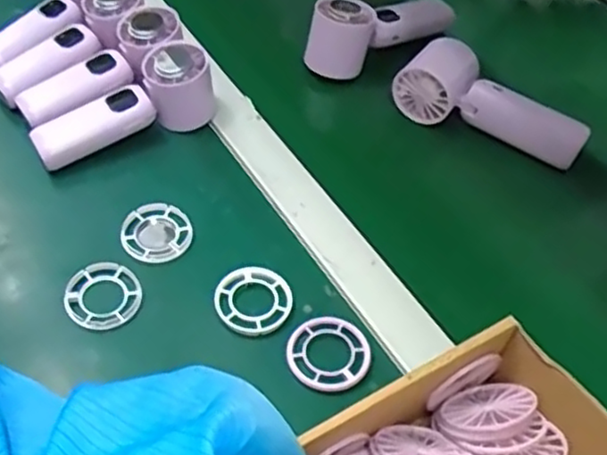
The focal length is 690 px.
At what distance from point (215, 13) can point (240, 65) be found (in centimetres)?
8.2

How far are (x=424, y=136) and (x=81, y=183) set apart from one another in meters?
0.32

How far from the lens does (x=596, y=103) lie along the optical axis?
2.862ft

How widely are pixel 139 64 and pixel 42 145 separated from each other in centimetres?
10.5

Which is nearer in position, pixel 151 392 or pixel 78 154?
pixel 151 392

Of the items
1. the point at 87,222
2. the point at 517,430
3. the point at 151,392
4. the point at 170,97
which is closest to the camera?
the point at 151,392

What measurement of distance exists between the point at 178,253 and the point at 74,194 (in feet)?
0.34

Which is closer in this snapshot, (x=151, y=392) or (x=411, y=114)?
(x=151, y=392)

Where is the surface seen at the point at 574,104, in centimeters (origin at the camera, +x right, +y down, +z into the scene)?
(32.4, -14.8, 87.7)

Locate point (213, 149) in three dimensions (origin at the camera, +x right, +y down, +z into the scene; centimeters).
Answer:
(-7.7, -6.6, 58.2)

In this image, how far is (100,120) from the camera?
0.54 m

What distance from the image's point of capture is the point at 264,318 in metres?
0.46

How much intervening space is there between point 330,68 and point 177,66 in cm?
15.2

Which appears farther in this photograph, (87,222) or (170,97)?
(170,97)

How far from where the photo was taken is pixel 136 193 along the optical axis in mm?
528

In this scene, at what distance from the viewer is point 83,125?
541mm

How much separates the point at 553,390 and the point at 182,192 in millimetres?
300

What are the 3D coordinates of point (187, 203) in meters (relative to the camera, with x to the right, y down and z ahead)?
(-0.092, -0.018, 0.532)

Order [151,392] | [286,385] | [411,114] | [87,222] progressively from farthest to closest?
[411,114]
[87,222]
[286,385]
[151,392]

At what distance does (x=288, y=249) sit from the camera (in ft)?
1.69

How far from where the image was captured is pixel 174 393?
0.967 ft

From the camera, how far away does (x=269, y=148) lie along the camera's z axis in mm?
585

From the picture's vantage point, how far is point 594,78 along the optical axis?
2.826 ft
